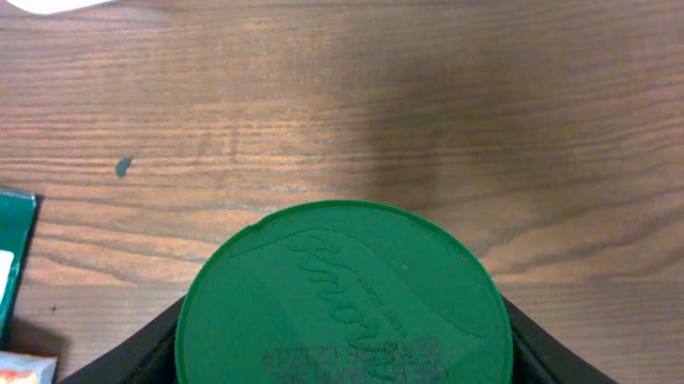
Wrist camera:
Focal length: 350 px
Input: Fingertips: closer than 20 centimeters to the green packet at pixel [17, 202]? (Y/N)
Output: N
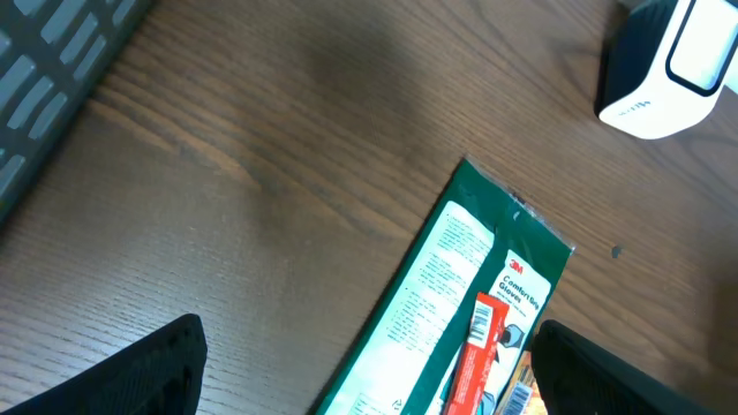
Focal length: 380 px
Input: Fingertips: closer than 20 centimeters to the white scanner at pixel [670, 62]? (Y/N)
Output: N
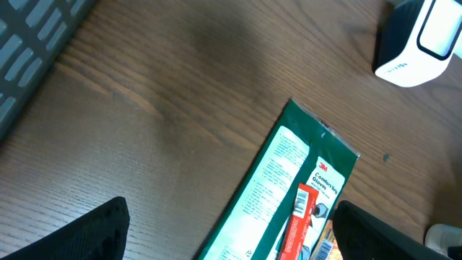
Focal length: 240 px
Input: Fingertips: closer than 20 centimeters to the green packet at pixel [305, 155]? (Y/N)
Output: N
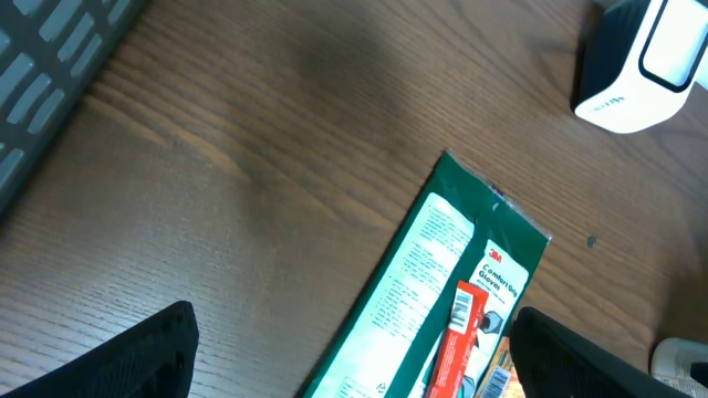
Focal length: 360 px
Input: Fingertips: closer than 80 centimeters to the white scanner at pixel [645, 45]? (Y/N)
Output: Y
